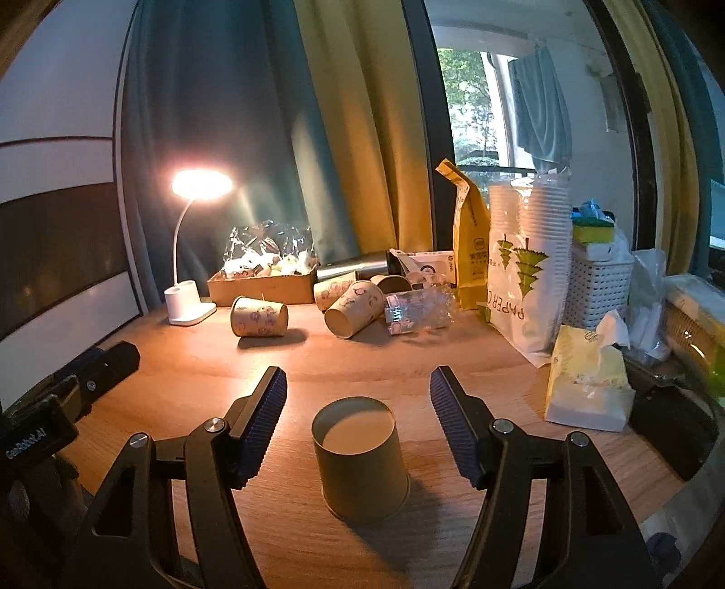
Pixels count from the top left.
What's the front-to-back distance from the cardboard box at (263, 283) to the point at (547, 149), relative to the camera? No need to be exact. About 53 cm.
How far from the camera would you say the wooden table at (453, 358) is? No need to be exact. About 34 cm.
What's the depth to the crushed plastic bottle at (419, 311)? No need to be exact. About 40 cm.
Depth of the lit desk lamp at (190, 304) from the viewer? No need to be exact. About 55 cm.
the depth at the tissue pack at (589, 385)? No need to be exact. About 17 cm.
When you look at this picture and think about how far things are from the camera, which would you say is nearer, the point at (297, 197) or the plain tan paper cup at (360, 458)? The plain tan paper cup at (360, 458).
